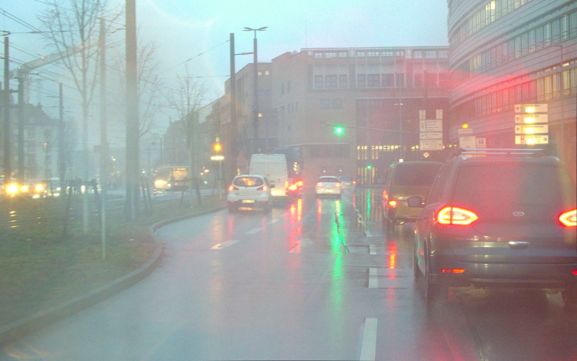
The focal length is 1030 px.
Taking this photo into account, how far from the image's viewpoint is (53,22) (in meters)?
21.1

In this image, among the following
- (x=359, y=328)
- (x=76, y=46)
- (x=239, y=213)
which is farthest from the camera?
(x=239, y=213)

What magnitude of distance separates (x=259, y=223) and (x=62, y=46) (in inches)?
833

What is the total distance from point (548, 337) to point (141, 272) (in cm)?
579

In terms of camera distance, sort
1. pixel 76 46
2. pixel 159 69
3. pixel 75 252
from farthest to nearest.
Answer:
pixel 159 69 > pixel 76 46 > pixel 75 252

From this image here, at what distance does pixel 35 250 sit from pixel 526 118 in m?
41.3

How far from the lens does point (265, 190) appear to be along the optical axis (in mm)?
41578

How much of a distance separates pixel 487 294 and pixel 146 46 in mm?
24038

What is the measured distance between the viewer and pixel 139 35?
98.7ft

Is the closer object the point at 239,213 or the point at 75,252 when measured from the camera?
the point at 75,252

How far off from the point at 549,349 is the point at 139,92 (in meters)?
21.1

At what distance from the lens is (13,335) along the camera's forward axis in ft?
28.8

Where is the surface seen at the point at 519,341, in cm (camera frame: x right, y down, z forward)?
(238, 167, 1054)

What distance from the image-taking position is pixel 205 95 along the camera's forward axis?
44.2 meters

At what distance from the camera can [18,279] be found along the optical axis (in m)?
13.7

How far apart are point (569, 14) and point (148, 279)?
45368 millimetres

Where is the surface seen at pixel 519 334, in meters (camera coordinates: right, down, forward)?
(2.39, 1.60, 10.57)

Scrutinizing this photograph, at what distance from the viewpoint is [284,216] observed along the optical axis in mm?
48941

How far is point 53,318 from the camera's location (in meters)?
9.63

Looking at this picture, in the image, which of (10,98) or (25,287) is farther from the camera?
(10,98)

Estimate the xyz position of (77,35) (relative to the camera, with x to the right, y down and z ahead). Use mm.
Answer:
(-4290, -2866, 21078)

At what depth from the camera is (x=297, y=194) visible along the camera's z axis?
160ft

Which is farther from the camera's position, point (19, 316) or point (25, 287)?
point (25, 287)
